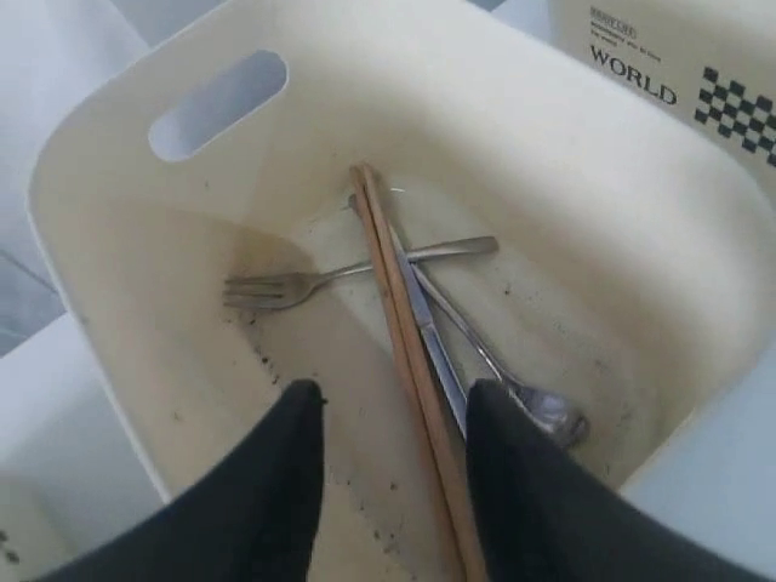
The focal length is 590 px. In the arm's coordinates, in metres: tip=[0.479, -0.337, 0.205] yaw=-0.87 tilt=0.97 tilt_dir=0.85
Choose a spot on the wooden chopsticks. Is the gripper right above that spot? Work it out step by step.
Wooden chopsticks: at (391, 292)
Spot straight below the gripper: (474, 556)
Offset right in the picture ≈ -0.034 m
Offset up in the picture ≈ 0.128 m
Picture right, in the arm's axes = (cos(yaw), sin(yaw)) = (cos(-0.87), sin(-0.87)) = (0.645, -0.764)
Picture up, in the arm's axes = (-sin(yaw), cos(yaw)) = (0.764, 0.645)
Move = offset right × picture right + offset up × picture up = -0.034 × (0.645, -0.764) + 0.128 × (0.764, 0.645) = (0.076, 0.109) m
Target = tip + move = (0.479, -0.337) + (0.076, 0.109) = (0.555, -0.228) m
Distance to move = √(0.076² + 0.109²) = 0.133 m
Lined up (within 0.02 m)? 0.133 ≥ 0.02, so no
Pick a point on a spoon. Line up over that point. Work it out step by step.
Spoon: at (551, 417)
Spot straight below the gripper: (474, 556)
Offset right in the picture ≈ 0.040 m
Offset up in the picture ≈ 0.055 m
Picture right, in the arm's axes = (cos(yaw), sin(yaw)) = (cos(-0.87), sin(-0.87)) = (0.645, -0.764)
Picture up, in the arm's axes = (-sin(yaw), cos(yaw)) = (0.764, 0.645)
Move = offset right × picture right + offset up × picture up = 0.040 × (0.645, -0.764) + 0.055 × (0.764, 0.645) = (0.068, 0.005) m
Target = tip + move = (0.479, -0.337) + (0.068, 0.005) = (0.547, -0.332) m
Distance to move = √(0.068² + 0.005²) = 0.068 m
Lined up already (within 0.02 m)? 0.068 ≥ 0.02, so no
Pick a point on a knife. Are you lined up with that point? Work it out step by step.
Knife: at (428, 327)
Spot straight below the gripper: (474, 556)
Offset right in the picture ≈ -0.014 m
Offset up in the picture ≈ 0.105 m
Picture right, in the arm's axes = (cos(yaw), sin(yaw)) = (cos(-0.87), sin(-0.87)) = (0.645, -0.764)
Picture up, in the arm's axes = (-sin(yaw), cos(yaw)) = (0.764, 0.645)
Move = offset right × picture right + offset up × picture up = -0.014 × (0.645, -0.764) + 0.105 × (0.764, 0.645) = (0.071, 0.078) m
Target = tip + move = (0.479, -0.337) + (0.071, 0.078) = (0.550, -0.259) m
Distance to move = √(0.071² + 0.078²) = 0.105 m
Lined up (within 0.02 m)? 0.105 ≥ 0.02, so no
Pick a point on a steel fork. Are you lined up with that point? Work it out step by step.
Steel fork: at (292, 289)
Spot straight below the gripper: (474, 556)
Offset right in the picture ≈ -0.094 m
Offset up in the picture ≈ 0.142 m
Picture right, in the arm's axes = (cos(yaw), sin(yaw)) = (cos(-0.87), sin(-0.87)) = (0.645, -0.764)
Picture up, in the arm's axes = (-sin(yaw), cos(yaw)) = (0.764, 0.645)
Move = offset right × picture right + offset up × picture up = -0.094 × (0.645, -0.764) + 0.142 × (0.764, 0.645) = (0.048, 0.163) m
Target = tip + move = (0.479, -0.337) + (0.048, 0.163) = (0.527, -0.174) m
Distance to move = √(0.048² + 0.163²) = 0.170 m
Lined up (within 0.02 m)? 0.170 ≥ 0.02, so no
